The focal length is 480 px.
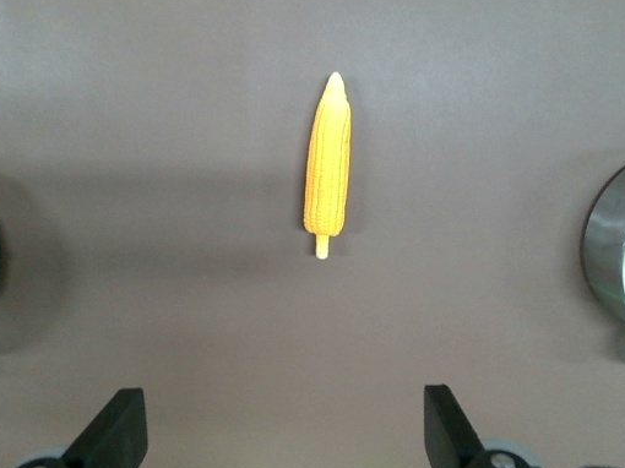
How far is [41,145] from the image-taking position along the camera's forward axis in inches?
22.00

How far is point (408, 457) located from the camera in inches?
25.49

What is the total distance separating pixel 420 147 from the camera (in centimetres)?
54.6

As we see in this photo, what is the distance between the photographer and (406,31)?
0.515m

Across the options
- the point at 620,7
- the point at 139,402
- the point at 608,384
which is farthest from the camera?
the point at 608,384

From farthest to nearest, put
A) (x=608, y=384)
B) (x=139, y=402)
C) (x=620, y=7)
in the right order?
(x=608, y=384) → (x=620, y=7) → (x=139, y=402)

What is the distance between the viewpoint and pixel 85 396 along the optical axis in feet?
2.099

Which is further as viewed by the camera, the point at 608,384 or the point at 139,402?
the point at 608,384

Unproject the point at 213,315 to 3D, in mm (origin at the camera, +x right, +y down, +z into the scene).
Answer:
(-125, 103, 605)

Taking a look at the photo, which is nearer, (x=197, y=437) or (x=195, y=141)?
(x=195, y=141)

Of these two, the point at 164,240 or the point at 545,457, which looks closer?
the point at 164,240

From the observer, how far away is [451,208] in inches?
22.12

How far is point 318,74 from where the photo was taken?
1.740 ft

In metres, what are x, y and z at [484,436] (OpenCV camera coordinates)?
(0.231, 0.271, 0.637)

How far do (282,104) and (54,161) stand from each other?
281 mm

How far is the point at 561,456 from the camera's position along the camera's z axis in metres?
0.641

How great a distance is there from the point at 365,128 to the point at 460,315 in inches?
10.28

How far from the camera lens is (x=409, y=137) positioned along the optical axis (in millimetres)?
544

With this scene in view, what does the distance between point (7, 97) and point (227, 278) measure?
332 mm

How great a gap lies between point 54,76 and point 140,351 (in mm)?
350

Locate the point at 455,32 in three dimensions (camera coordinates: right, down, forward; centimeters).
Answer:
(15.8, -22.3, 51.3)

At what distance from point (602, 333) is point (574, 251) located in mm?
118

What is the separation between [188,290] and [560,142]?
0.480 metres
